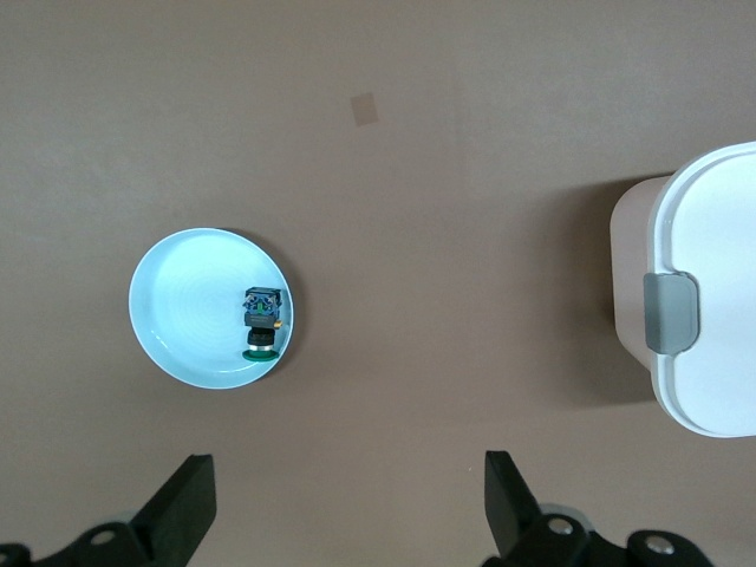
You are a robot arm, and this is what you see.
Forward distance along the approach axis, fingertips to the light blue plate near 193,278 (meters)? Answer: 0.360m ahead.
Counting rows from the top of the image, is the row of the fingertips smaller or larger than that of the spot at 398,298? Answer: The row number is larger for the fingertips.
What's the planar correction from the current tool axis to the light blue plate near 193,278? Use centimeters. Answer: Aligning the claw with the light blue plate near 193,278 in the gripper's frame takes 20.5cm to the left and 4.3cm up.
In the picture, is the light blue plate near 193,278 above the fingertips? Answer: Yes.
